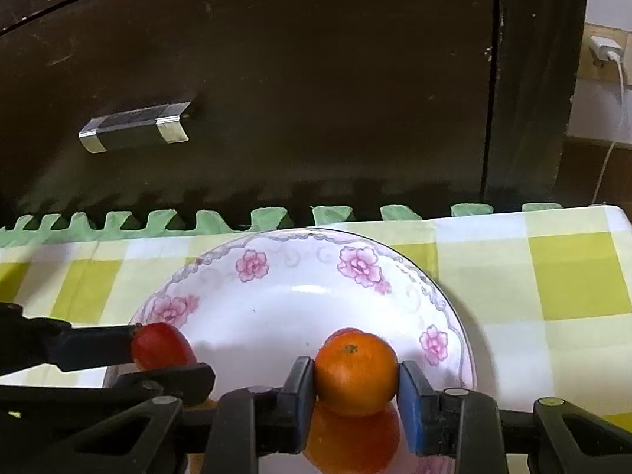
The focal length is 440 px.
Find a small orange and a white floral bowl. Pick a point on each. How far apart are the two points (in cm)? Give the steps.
Small orange: pixel (356, 368), depth ≈ 13.6 cm
White floral bowl: pixel (258, 301), depth ≈ 25.1 cm
Difference across the image ≈ 5.7 cm
Depth difference = 25.1 - 13.6 = 11.5 cm
Total distance = √(difference across the image² + depth difference²) = √(5.7² + 11.5²) = 12.8 cm
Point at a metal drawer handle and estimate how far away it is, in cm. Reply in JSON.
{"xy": [153, 125], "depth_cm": 25.0}
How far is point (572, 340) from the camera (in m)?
0.21
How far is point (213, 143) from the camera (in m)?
0.28
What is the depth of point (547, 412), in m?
0.08
